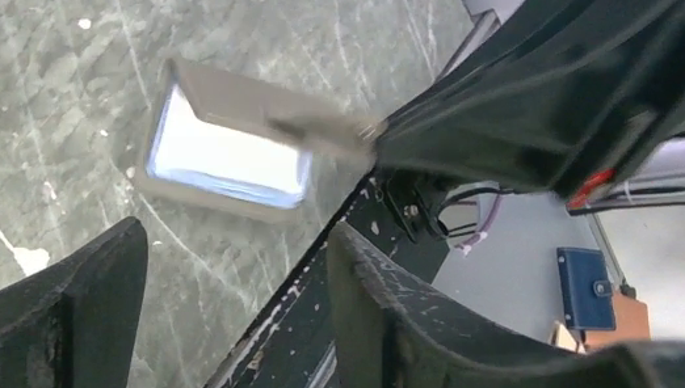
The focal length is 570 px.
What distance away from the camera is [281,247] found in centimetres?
42.2

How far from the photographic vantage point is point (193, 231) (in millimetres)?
362

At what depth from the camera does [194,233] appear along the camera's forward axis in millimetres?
363

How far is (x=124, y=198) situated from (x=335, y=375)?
21.5 centimetres

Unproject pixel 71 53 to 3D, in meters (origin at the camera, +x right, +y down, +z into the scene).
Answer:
(-0.160, -0.083, 0.312)

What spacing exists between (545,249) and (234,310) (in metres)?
0.516

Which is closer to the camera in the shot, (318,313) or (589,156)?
(589,156)

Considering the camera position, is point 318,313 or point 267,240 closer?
point 267,240

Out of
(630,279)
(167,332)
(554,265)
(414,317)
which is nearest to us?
(414,317)

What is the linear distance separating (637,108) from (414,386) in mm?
195

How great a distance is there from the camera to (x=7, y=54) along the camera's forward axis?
0.926ft

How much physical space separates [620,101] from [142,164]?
0.835ft

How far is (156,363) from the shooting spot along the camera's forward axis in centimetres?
33.0

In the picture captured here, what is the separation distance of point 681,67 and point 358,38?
0.346 meters

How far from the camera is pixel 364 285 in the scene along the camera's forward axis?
0.334 feet

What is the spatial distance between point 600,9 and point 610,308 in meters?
0.676

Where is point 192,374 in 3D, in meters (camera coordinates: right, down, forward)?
(-0.094, 0.112, 0.349)

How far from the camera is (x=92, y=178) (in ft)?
1.026

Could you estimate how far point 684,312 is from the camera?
3.762 ft

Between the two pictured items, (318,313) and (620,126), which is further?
(318,313)

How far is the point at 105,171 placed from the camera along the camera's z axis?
1.049ft

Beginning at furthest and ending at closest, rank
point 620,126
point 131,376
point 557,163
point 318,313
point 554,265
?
point 554,265, point 318,313, point 131,376, point 557,163, point 620,126

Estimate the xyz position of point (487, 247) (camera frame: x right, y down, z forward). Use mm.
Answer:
(157, 58, 661)
